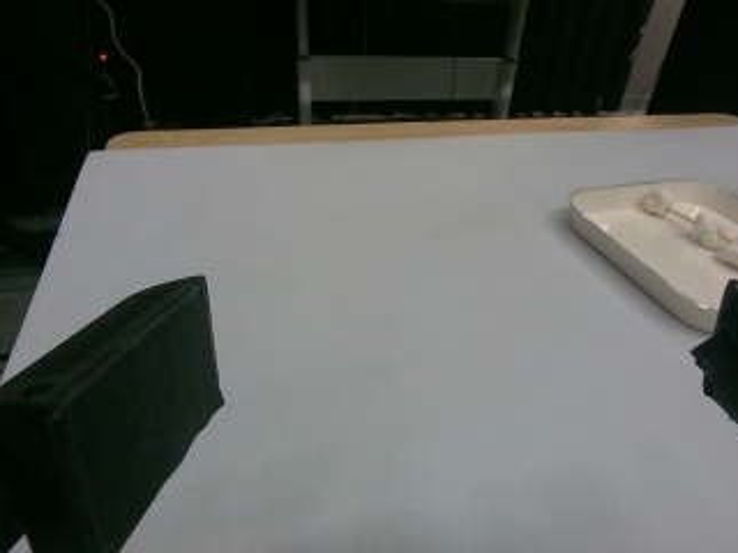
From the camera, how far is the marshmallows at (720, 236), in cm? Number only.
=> 33.7
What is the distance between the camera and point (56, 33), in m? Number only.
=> 1.262
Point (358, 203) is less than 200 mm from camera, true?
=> no
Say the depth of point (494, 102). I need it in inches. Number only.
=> 76.0
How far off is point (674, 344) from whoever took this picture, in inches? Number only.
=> 9.9
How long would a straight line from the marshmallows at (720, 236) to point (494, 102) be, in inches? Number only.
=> 68.5
